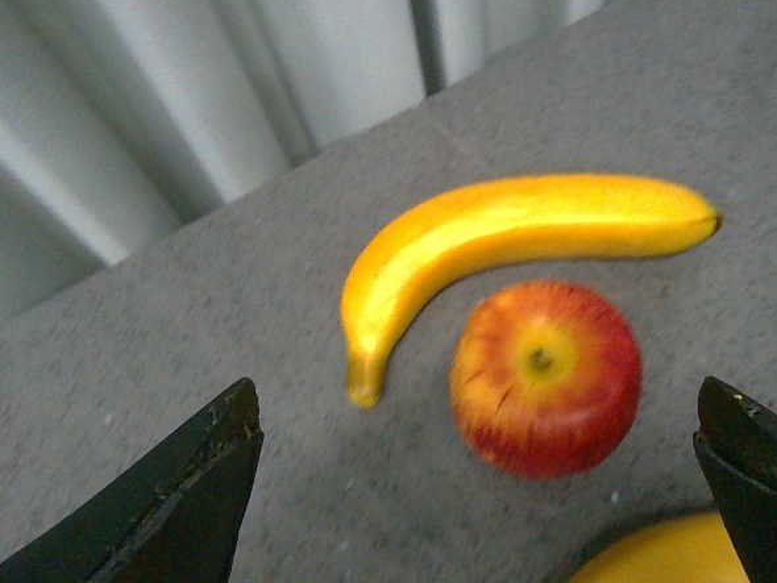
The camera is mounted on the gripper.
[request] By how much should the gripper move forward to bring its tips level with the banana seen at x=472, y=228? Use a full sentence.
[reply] For the fingertips to be even with the banana seen at x=472, y=228, the arm must advance 0.148 meters.
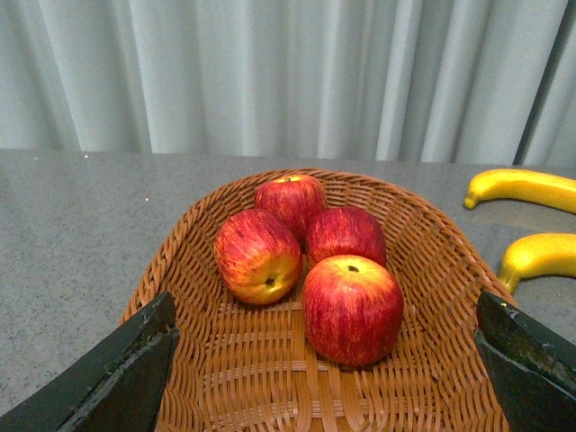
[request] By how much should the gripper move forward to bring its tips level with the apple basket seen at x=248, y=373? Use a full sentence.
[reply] For the fingertips to be even with the apple basket seen at x=248, y=373, the arm must advance 0.080 meters.
